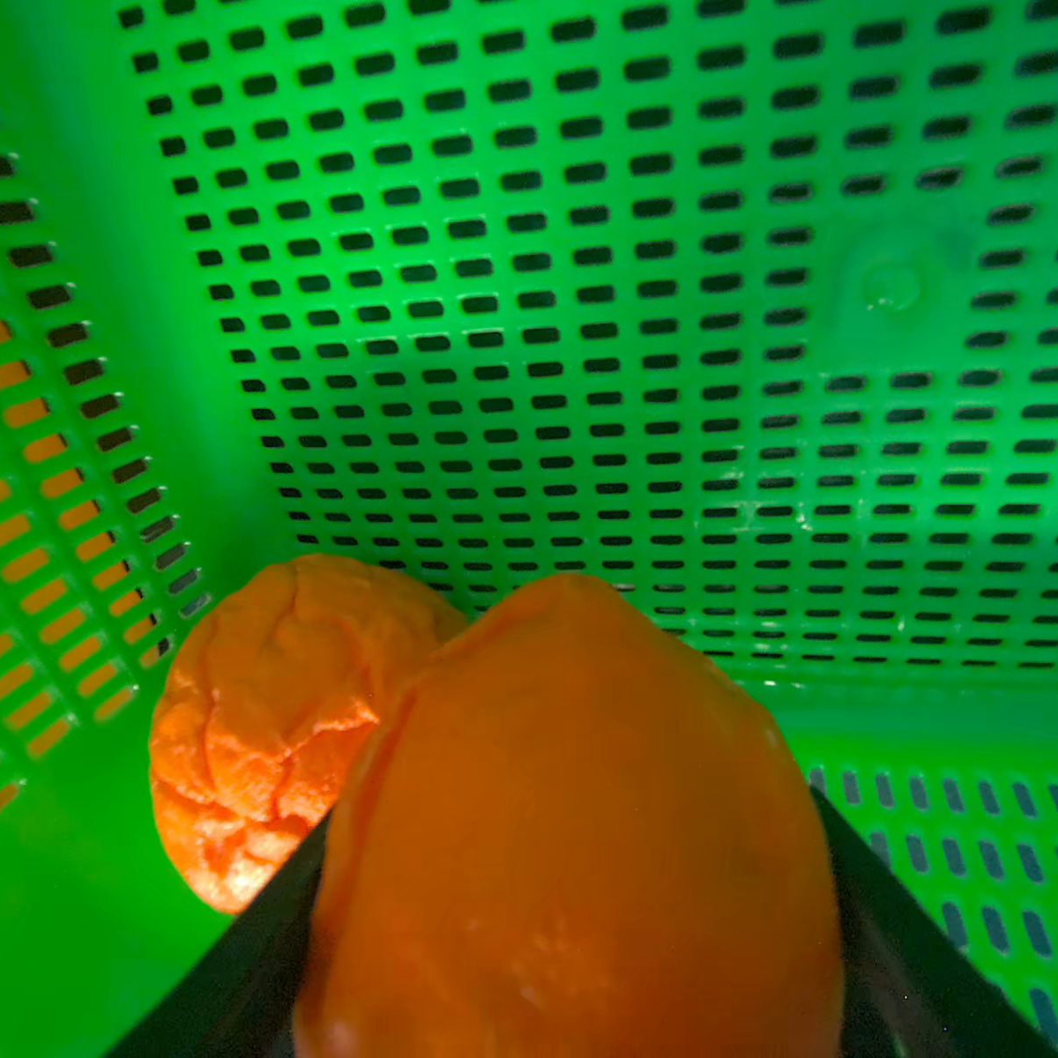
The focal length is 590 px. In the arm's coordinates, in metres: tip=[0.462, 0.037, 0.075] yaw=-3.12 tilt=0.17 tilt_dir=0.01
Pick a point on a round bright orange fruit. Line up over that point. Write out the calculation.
Round bright orange fruit: at (569, 826)
Going straight down, the gripper lands at: (611, 581)
Error right in the image ~ 0.004 m
Error up in the image ~ 0.028 m, ignoring height (the point only appears below the landing spot because of the viewpoint)
Image right, in the arm's axes = (cos(yaw), sin(yaw)) = (cos(-3.12), sin(-3.12)) = (-1.000, -0.022)
Image up, in the arm's axes = (-sin(yaw), cos(yaw)) = (0.022, -1.000)
Move = error right * image right + error up * image up = 0.004 * (-1.000, -0.022) + 0.028 * (0.022, -1.000) = (-0.003, -0.028) m
New position = tip + move = (0.462, 0.037) + (-0.003, -0.028) = (0.459, 0.009) m
Distance to move = sqrt((-0.003)**2 + (-0.028)**2) = 0.028 m
Lined up before the move (within 0.02 m)? 0.028 >= 0.02, so no
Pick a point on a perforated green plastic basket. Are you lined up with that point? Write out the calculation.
Perforated green plastic basket: at (723, 319)
Going straight down, the gripper lands at: (611, 581)
Error right in the image ~ 0.021 m
Error up in the image ~ 0.064 m
Image right, in the arm's axes = (cos(yaw), sin(yaw)) = (cos(-3.12), sin(-3.12)) = (-1.000, -0.022)
Image up, in the arm's axes = (-sin(yaw), cos(yaw)) = (0.022, -1.000)
Move = error right * image right + error up * image up = 0.021 * (-1.000, -0.022) + 0.064 * (0.022, -1.000) = (-0.020, -0.064) m
New position = tip + move = (0.462, 0.037) + (-0.020, -0.064) = (0.442, -0.027) m
Distance to move = sqrt((-0.020)**2 + (-0.064)**2) = 0.067 m
Lined up (within 0.02 m)? 0.067 >= 0.02, so no
